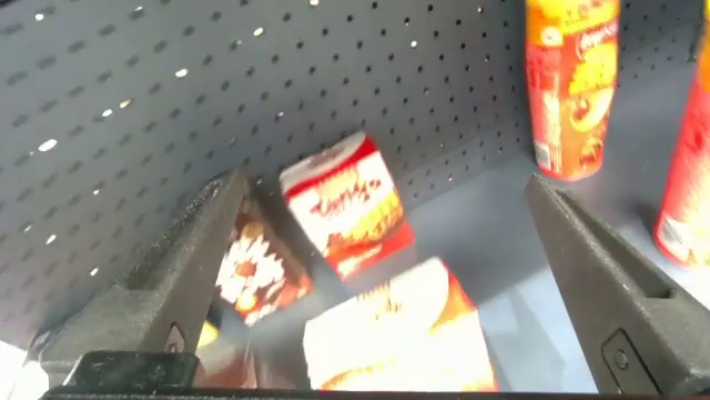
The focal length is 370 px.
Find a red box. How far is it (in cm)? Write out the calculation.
Position in the image: (338, 189)
Edge pixels: (304, 229), (393, 184)
Apparent size = sqrt((393 - 304)^2 + (229 - 184)^2) = 100 px
Actual size ≈ 10.0 cm
Distance = focal length * actual size / apparent size = 370 * 10.0 / 100 = 37.0 cm
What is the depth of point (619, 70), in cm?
45.6
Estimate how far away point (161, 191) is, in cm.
34.6
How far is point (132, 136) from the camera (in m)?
0.309
